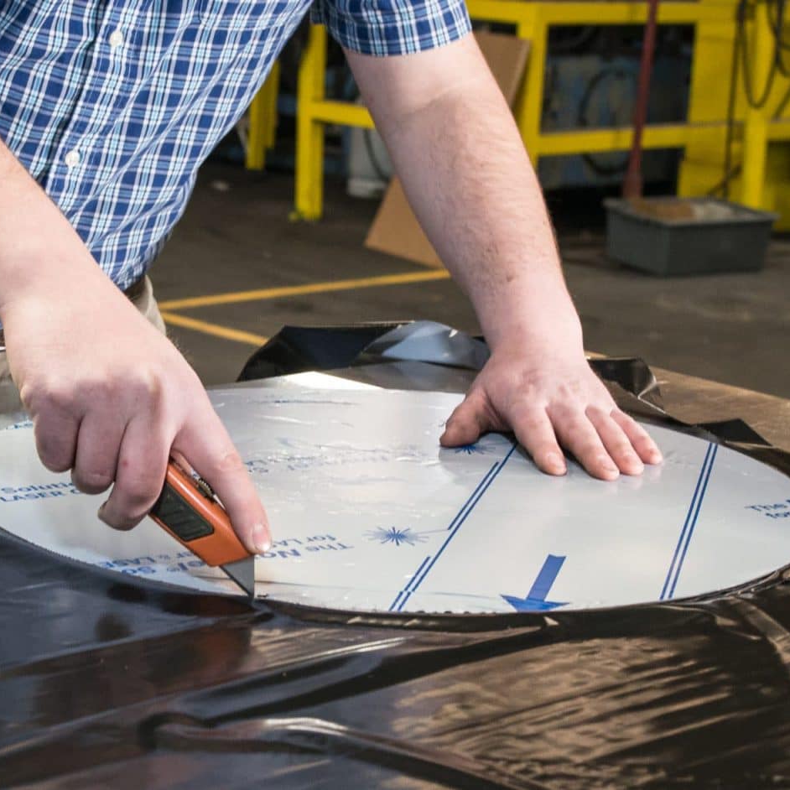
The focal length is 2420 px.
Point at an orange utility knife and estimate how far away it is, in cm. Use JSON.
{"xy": [204, 526], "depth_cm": 151.3}
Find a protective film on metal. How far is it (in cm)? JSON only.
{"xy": [430, 509], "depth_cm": 169.4}
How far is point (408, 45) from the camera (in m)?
2.022
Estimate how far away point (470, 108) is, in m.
2.008
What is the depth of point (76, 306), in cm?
151.9
